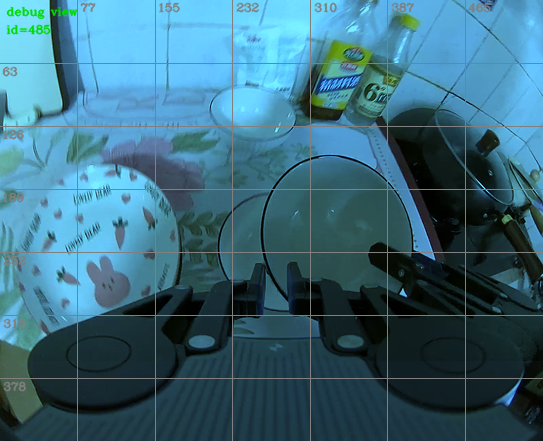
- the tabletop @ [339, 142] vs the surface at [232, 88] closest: The surface at [232, 88]
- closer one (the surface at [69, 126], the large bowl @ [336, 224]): The large bowl @ [336, 224]
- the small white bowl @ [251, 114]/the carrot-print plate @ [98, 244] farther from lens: The small white bowl
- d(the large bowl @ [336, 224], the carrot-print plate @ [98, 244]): 24 cm
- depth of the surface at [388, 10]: 30 cm
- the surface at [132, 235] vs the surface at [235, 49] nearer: The surface at [132, 235]
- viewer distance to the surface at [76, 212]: 23 cm
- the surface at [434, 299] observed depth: 11 cm
